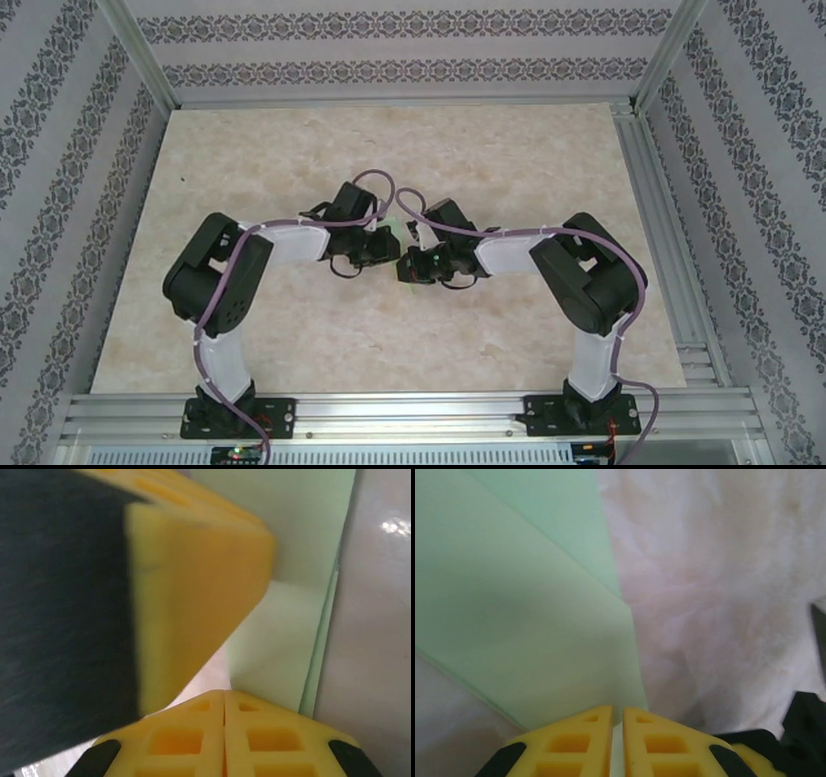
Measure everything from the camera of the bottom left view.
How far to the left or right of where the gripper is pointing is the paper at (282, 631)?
0.013 m to the right
